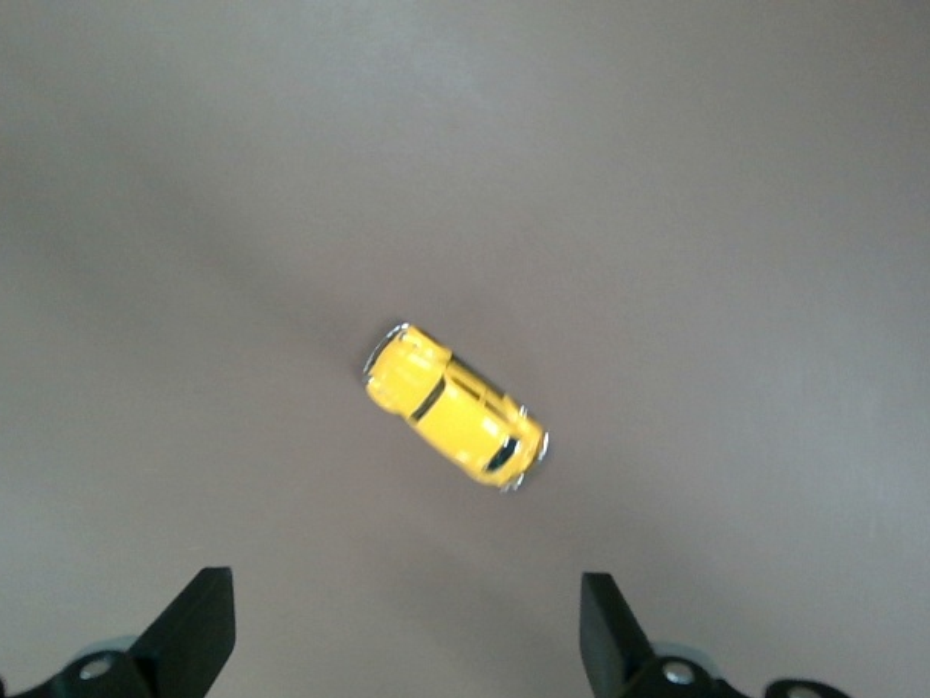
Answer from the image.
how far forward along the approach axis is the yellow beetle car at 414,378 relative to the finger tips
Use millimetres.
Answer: around 155 mm
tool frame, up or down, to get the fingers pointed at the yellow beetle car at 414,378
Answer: up
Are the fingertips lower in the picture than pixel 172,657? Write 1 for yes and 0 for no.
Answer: 0
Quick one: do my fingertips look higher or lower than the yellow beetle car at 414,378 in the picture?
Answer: lower
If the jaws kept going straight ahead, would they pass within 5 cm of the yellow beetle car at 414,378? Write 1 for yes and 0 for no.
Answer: 1
